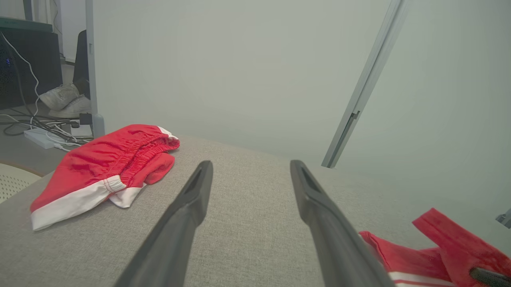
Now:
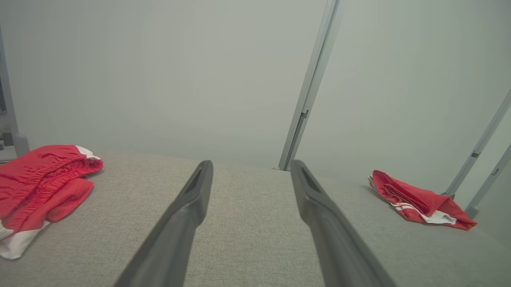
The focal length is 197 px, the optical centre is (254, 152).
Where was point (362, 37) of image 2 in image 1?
[427, 37]
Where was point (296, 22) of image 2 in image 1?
[356, 21]
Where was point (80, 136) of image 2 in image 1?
[147, 120]
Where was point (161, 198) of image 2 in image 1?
[228, 177]
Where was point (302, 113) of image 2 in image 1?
[353, 114]
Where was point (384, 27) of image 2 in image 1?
[452, 27]
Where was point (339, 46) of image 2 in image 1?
[401, 45]
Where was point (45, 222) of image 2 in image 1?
[144, 183]
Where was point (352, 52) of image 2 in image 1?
[414, 52]
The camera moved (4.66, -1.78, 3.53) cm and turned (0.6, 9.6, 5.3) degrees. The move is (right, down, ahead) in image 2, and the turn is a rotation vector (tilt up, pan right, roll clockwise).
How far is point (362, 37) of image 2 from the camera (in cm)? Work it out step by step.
Match in image 1: (427, 37)
Lens distortion: too large to triangulate
Depth ≈ 69.2 cm
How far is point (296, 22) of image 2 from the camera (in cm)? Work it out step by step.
Match in image 1: (356, 21)
Lens distortion: too large to triangulate
Depth ≈ 64.0 cm
